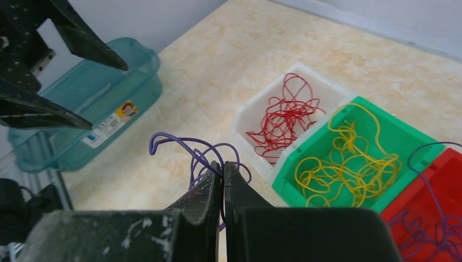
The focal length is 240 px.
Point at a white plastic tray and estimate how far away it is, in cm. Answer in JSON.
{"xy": [334, 95], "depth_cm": 36.8}
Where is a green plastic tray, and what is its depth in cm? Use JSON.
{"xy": [400, 138], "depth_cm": 30.5}
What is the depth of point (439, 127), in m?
0.363
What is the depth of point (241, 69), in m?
0.553
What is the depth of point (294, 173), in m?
0.337
